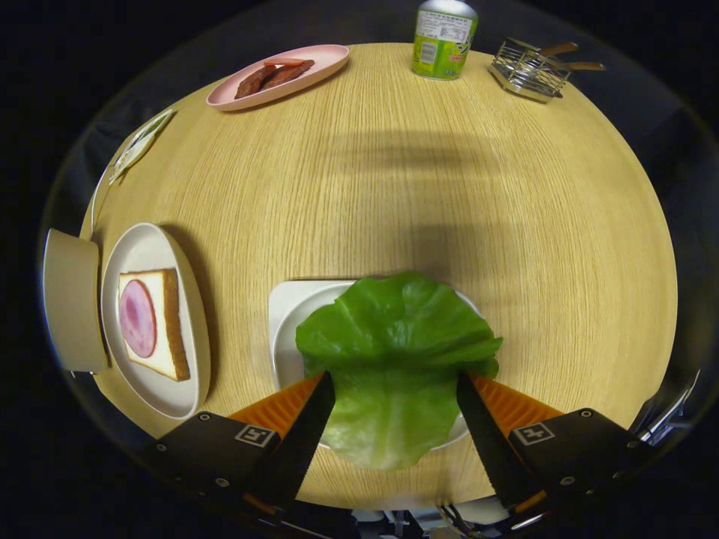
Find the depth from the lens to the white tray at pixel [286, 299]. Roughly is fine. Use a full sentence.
Looking through the camera, the white tray at pixel [286, 299] is about 6 inches away.
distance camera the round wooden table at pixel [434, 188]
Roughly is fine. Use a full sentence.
The camera sees the round wooden table at pixel [434, 188] at a depth of 6 inches.
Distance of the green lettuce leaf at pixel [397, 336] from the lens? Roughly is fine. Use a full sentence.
Along the camera's viewing axis, the green lettuce leaf at pixel [397, 336] is 5 inches out.
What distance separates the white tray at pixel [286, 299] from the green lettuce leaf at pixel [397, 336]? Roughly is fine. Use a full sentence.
The green lettuce leaf at pixel [397, 336] lies at a distance from the white tray at pixel [286, 299] of about 3 inches.
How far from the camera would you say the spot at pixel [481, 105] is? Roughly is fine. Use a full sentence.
The camera sees the spot at pixel [481, 105] at a depth of 7 inches.
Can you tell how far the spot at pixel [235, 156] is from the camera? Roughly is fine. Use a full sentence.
The spot at pixel [235, 156] has a depth from the camera of 8 inches.
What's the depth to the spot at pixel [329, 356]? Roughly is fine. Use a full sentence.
The camera is separated from the spot at pixel [329, 356] by 5 inches.
